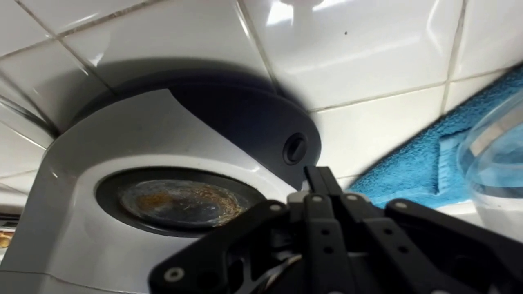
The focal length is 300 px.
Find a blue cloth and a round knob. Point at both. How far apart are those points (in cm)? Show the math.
Blue cloth: pixel (412, 171), depth ~ 27.5 cm
Round knob: pixel (295, 148), depth ~ 21.4 cm
Gap across the image ~ 11.6 cm
Depth gap = 27.5 - 21.4 = 6.1 cm
Total distance = sqrt(gap across the image**2 + depth gap**2) = sqrt(11.6**2 + 6.1**2) = 13.1 cm
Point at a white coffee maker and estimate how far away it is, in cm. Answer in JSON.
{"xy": [135, 126], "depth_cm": 19.1}
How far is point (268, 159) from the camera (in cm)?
20.5
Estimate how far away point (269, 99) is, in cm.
20.2
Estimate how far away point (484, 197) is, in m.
0.231
